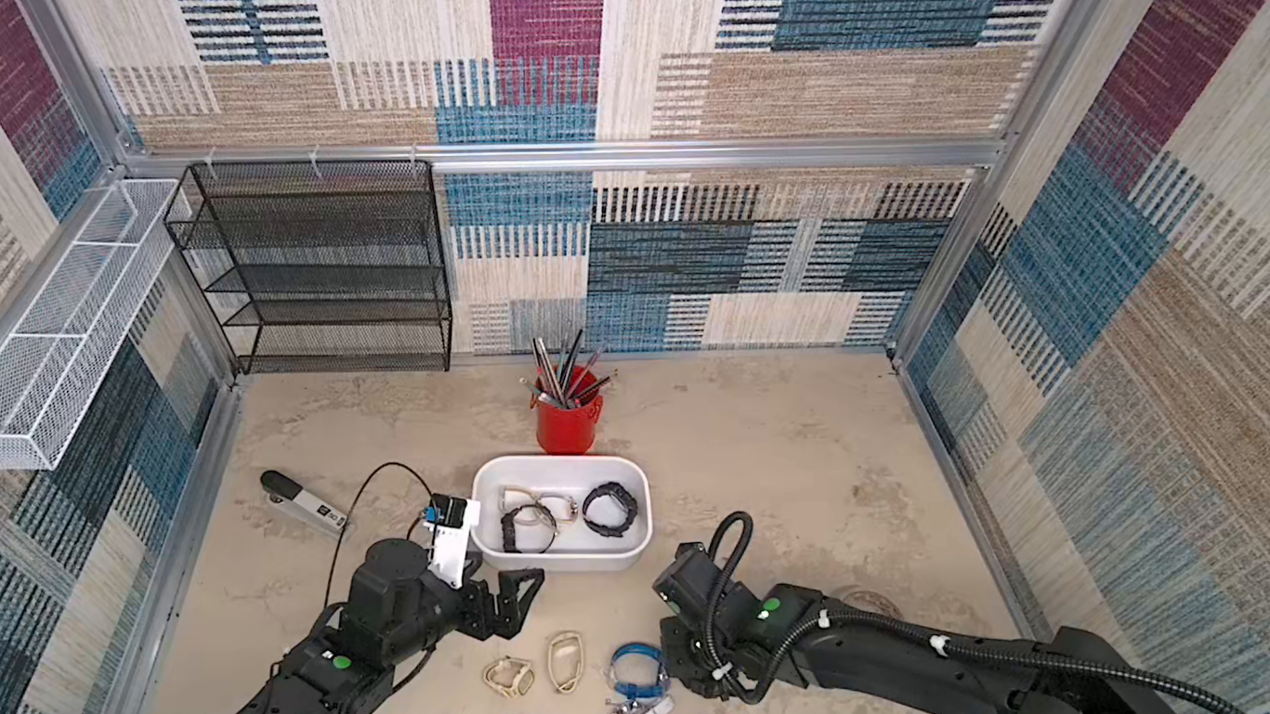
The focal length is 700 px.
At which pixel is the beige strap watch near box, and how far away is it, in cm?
(570, 508), 101.0 cm
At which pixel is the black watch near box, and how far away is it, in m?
(613, 488), 1.004 m
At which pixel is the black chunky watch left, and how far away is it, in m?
(508, 527), 0.962 m
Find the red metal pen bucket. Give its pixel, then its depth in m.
(569, 426), 1.096 m
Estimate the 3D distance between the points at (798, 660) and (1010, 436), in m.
0.626
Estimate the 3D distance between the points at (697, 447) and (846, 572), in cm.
28.1
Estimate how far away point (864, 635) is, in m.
0.563
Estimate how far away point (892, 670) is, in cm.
53.0
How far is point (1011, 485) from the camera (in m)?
1.000
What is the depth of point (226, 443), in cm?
114.9
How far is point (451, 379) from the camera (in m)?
1.200
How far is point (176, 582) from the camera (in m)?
1.000
